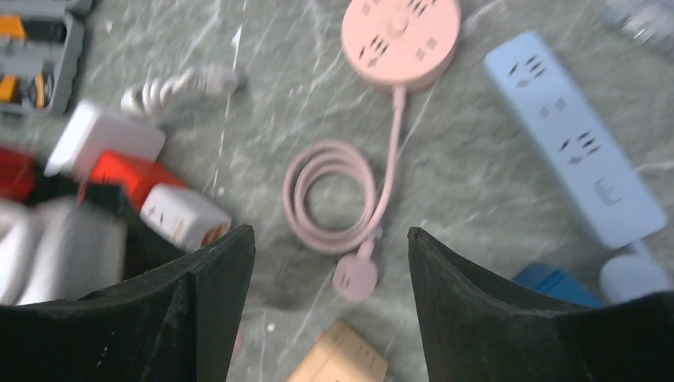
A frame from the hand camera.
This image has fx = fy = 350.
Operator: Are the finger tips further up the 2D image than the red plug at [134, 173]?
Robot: No.
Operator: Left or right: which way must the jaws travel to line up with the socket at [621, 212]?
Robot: Right, as far as I can tell.
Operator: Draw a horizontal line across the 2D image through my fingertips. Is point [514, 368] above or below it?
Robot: Point [514, 368] appears below the fingertips in the 2D image.
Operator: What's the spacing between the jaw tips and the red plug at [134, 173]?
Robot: 23.7 centimeters in a straight line.
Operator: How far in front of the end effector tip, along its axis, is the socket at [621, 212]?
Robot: Looks like 6.2 centimeters.
